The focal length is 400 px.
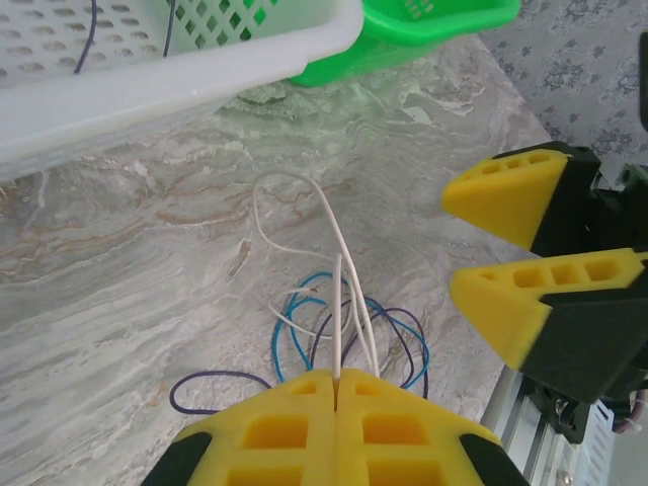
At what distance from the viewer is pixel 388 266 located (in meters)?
0.28

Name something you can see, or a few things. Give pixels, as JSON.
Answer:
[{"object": "white wire", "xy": [338, 256]}]

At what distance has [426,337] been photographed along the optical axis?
0.920 ft

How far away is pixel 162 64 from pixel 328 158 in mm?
179

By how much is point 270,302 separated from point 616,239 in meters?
0.17

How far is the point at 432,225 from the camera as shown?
327 millimetres

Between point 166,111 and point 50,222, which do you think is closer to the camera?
point 166,111

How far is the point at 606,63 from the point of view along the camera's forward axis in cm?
50.5

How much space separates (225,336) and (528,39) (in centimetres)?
57.1

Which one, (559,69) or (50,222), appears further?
(559,69)

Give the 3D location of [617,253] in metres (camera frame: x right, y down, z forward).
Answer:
(0.100, 0.003, 0.137)

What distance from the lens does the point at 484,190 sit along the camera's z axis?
21.3 cm

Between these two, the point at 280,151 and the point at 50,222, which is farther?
the point at 280,151

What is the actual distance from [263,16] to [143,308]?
162 mm

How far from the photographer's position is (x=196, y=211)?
22.0 centimetres

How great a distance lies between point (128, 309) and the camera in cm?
18.5

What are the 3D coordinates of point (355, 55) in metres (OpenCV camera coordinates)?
(0.017, -0.120, 0.251)

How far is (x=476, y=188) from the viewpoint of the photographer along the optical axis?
0.698 ft
